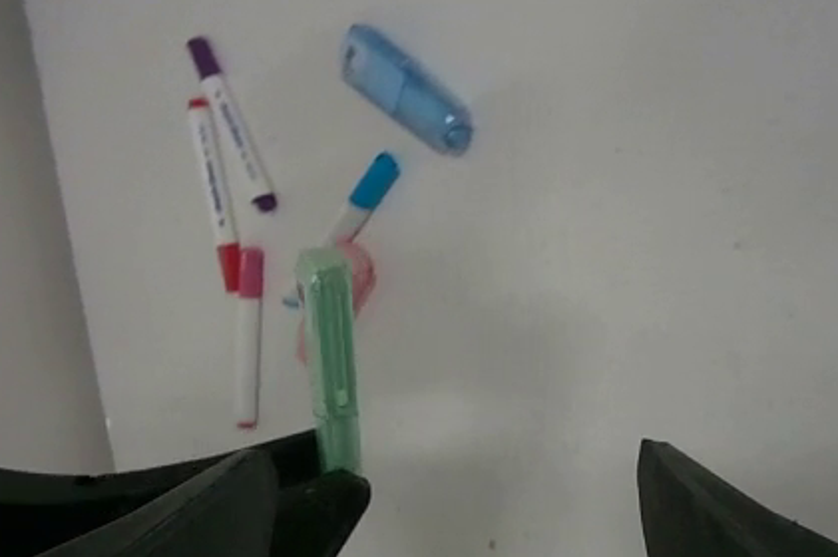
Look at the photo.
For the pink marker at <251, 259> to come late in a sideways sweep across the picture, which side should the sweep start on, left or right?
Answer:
right
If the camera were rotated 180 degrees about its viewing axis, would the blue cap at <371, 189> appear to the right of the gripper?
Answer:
yes
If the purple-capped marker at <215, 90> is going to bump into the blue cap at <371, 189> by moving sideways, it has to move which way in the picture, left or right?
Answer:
right
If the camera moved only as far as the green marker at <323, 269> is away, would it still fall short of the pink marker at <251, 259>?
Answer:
yes
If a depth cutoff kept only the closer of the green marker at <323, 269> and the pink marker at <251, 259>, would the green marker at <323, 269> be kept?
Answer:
yes
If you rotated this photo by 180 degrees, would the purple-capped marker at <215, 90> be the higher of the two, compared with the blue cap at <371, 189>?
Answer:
no
